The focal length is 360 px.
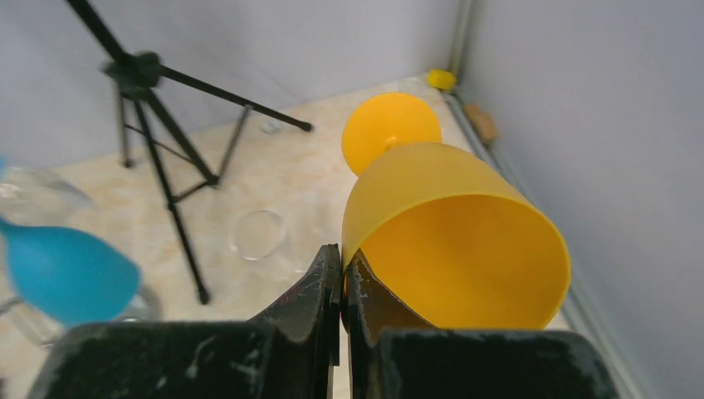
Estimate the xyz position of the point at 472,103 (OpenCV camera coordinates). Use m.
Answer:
(0.245, -0.200, 0.728)

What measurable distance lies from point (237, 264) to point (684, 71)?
58.2cm

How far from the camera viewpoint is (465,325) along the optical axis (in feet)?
0.49

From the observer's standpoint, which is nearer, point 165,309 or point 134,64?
point 134,64

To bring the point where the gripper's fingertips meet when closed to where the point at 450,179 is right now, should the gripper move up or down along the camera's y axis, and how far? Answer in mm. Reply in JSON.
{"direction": "up", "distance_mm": 28}

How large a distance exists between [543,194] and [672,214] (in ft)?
0.71

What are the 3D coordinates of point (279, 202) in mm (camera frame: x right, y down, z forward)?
(-125, 1, 619)

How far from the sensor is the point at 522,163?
24.42 inches

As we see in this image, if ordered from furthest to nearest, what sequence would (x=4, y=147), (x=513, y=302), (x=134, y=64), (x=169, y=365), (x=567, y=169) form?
(x=4, y=147), (x=567, y=169), (x=134, y=64), (x=513, y=302), (x=169, y=365)

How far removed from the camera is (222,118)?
71.7 centimetres

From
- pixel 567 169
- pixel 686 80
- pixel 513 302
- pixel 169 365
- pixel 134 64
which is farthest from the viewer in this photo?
pixel 567 169

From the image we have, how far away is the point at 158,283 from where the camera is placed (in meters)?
0.56

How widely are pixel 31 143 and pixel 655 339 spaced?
1019mm

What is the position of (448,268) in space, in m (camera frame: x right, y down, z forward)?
(0.046, 0.031, 0.171)

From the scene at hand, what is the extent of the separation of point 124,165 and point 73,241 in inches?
16.44

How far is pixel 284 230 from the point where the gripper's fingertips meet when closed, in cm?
21.7

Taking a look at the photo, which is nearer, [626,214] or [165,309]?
[626,214]

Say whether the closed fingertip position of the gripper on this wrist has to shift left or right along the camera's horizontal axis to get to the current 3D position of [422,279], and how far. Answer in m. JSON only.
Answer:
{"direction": "right", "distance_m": 0.037}

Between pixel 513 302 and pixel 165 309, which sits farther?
pixel 165 309

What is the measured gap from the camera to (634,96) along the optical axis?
0.38 m

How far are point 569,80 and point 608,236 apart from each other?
0.21m

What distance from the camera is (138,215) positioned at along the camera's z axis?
24.77 inches

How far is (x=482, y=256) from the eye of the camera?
0.16m

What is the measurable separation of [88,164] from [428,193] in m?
0.80

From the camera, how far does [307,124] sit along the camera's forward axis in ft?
2.21

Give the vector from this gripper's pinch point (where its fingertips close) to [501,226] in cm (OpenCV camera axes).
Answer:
(6.9, -1.0, 0.8)

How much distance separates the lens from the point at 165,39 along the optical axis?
1.846 feet
